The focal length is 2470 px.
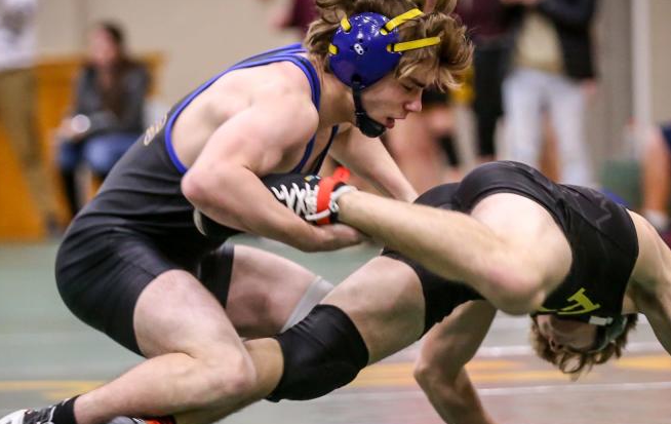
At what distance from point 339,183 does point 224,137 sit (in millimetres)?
245

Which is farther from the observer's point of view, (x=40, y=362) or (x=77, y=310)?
(x=40, y=362)

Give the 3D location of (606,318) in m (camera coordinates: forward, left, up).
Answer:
(5.26, -0.58, -0.23)

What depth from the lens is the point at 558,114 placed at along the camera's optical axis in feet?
46.8

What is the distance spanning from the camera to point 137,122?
677 inches

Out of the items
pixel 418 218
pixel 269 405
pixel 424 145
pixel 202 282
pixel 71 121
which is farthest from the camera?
pixel 71 121

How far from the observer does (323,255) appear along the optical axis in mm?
14172

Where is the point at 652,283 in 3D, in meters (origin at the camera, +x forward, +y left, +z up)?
(5.23, -0.67, -0.15)

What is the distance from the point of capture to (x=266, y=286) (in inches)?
226

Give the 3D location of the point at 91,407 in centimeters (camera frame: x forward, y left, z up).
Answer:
(485, 48, -38)

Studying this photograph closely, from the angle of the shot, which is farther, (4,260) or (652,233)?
(4,260)

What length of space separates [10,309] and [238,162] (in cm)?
658

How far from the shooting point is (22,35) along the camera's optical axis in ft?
57.5

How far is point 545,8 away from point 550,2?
0.06 metres

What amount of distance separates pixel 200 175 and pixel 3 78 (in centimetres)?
1307

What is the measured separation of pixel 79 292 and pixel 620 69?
19076 mm

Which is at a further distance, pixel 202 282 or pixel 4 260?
pixel 4 260

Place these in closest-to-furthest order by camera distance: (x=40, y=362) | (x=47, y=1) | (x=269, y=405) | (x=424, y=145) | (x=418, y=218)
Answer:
(x=418, y=218), (x=269, y=405), (x=40, y=362), (x=424, y=145), (x=47, y=1)

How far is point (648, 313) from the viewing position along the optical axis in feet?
17.4

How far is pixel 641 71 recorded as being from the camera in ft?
78.0

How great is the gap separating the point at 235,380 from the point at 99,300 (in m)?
0.53

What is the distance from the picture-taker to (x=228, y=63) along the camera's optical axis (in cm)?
2215

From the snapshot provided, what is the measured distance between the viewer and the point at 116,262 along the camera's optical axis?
17.1 ft
